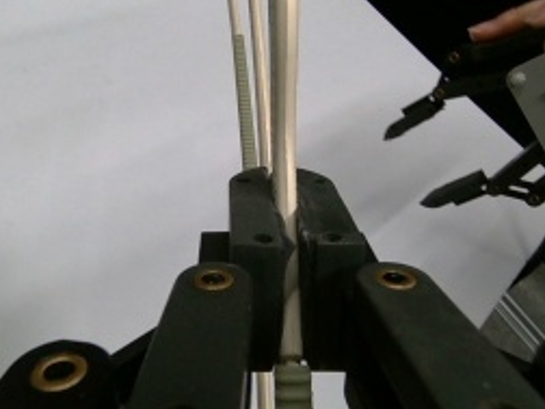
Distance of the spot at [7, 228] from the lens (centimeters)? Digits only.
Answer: 29.1
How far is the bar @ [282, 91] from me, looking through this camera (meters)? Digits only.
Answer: 0.091
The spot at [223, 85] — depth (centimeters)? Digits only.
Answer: 44.4
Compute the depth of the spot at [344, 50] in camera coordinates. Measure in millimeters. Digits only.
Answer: 562
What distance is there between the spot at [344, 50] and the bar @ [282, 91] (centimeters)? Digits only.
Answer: 50.4
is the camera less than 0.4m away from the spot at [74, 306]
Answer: yes
